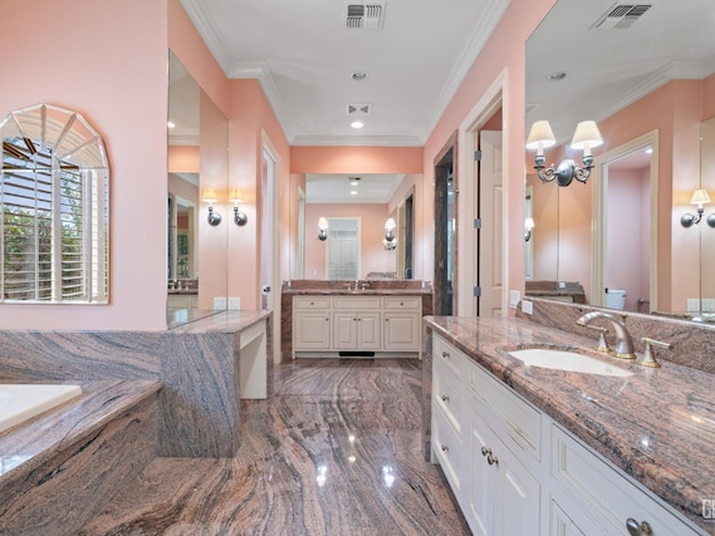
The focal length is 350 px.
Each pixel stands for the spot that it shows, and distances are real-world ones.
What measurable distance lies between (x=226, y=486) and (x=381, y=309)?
270 cm

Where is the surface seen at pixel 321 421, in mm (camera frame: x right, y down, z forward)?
(-272, 1128, 2547)

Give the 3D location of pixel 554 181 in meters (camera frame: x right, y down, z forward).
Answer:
(1.00, -0.44, 1.80)

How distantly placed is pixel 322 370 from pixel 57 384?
2.37 metres

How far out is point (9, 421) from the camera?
4.27ft

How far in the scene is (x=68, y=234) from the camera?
6.26ft

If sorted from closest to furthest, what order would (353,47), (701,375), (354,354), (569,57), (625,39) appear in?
(701,375)
(625,39)
(569,57)
(353,47)
(354,354)

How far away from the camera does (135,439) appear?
1.75 meters

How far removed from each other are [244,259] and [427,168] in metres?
2.54

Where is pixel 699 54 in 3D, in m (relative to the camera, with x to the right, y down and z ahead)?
(1.03, -0.65, 1.07)

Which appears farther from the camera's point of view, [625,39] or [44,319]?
[44,319]

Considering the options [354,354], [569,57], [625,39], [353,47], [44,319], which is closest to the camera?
[625,39]

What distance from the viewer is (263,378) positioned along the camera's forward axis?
2883 millimetres

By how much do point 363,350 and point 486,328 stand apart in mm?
2704

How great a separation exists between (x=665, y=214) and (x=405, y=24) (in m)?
2.06

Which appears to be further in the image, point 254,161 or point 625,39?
point 254,161

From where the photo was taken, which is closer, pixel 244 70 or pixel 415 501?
pixel 415 501

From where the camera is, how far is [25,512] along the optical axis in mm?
1149

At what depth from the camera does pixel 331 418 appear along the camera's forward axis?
2588 mm

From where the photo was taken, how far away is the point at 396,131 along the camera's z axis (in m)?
4.25

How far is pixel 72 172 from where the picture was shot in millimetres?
1900

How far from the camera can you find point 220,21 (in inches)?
94.1

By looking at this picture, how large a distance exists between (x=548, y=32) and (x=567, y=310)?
1.37m
